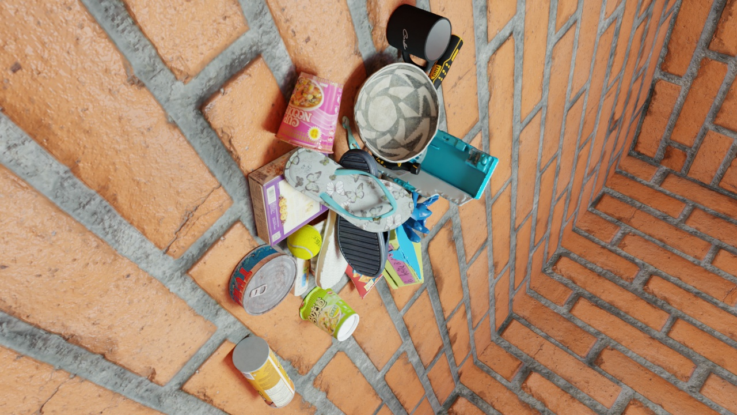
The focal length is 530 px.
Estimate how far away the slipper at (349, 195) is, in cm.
90.1
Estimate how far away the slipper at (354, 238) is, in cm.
102.1
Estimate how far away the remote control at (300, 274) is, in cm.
108.7
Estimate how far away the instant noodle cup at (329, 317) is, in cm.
118.7
